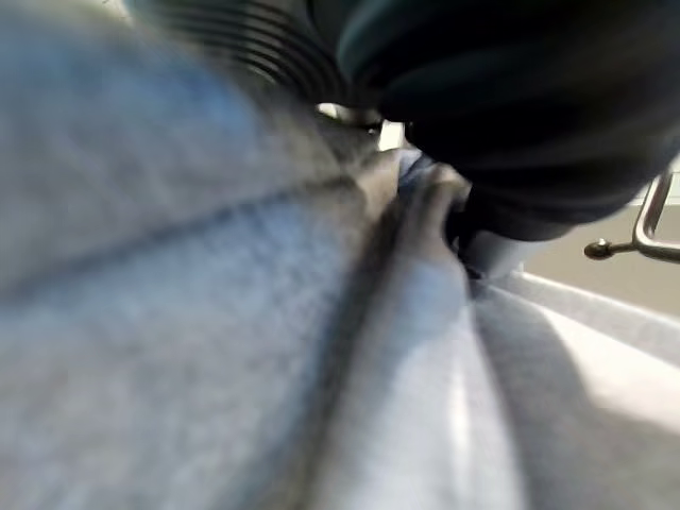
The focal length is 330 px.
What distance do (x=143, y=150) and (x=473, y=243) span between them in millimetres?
79

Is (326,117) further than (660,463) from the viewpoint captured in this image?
Yes

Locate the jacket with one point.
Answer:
[419,213]

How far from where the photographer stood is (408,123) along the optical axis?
6.2 centimetres

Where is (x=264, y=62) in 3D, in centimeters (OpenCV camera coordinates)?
(-1.5, -3.9, 6.1)

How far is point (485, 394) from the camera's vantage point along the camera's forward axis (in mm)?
69

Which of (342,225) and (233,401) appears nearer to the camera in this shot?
(233,401)

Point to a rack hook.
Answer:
(638, 238)

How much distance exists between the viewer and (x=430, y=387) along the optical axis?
0.196 feet

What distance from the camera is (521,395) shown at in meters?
0.069

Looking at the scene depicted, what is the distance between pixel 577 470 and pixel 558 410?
0.011 meters

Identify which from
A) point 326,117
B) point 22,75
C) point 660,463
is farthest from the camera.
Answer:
point 326,117

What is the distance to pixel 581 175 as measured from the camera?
0.056 meters

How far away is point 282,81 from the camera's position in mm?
64

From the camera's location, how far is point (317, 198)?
6.8 centimetres

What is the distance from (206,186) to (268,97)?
0.022 meters

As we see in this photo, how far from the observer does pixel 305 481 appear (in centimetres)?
5.1

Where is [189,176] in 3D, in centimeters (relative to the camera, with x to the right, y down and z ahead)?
(-2.3, -1.4, 4.9)
